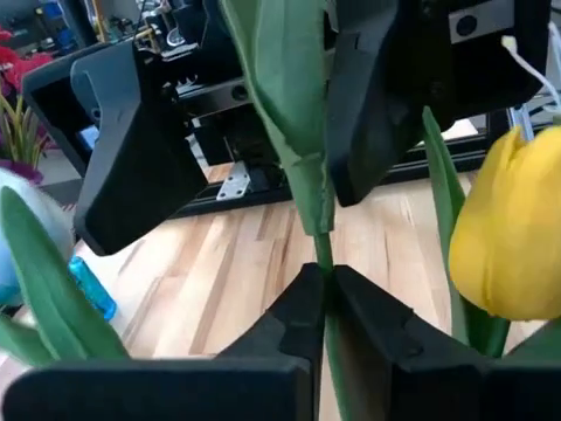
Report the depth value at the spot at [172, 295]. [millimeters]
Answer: 503
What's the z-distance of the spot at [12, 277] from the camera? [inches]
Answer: 4.4
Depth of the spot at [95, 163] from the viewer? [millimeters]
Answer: 102
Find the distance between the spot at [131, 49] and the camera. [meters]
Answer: 0.127
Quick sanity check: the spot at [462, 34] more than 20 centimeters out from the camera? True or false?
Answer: False
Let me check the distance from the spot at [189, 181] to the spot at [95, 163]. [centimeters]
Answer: 4.6
